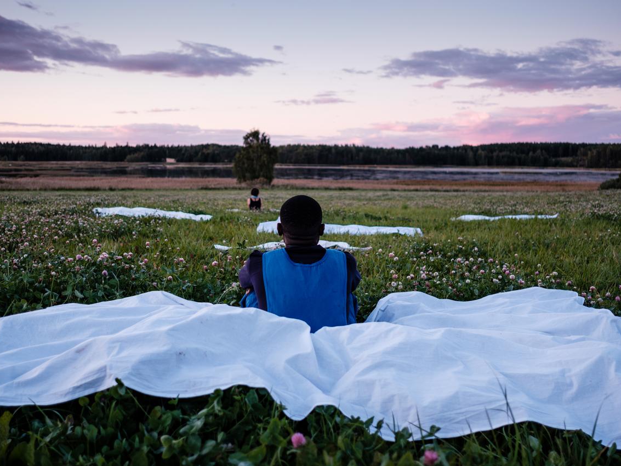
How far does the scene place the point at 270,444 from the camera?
7.90 ft

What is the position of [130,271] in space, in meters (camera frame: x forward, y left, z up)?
(6.12, 2.65, -0.57)

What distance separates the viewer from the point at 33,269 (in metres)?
5.87

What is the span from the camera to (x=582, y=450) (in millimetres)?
2555

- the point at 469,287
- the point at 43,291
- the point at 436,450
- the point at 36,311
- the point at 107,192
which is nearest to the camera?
the point at 436,450

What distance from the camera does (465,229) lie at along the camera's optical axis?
11788 mm

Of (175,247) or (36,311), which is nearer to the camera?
(36,311)

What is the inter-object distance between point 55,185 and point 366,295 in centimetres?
4142

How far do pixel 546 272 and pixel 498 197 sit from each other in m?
25.6

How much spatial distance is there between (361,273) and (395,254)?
4.67 ft

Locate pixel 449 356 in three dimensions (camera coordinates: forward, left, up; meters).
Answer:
(3.41, -1.12, -0.99)

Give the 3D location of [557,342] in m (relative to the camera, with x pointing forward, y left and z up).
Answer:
(3.88, -2.26, -1.00)

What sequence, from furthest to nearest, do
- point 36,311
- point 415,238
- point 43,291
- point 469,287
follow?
point 415,238
point 469,287
point 43,291
point 36,311

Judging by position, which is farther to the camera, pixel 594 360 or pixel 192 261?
pixel 192 261

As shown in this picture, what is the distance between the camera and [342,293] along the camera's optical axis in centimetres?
428

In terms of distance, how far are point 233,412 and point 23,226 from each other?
9.15m

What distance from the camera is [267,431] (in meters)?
2.38

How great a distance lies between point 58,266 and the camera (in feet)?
19.5

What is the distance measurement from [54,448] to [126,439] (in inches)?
15.5

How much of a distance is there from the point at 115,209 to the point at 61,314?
35.4 ft

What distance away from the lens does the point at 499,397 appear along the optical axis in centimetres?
289

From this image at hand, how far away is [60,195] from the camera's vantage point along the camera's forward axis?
87.7 feet

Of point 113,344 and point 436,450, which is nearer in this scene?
point 436,450
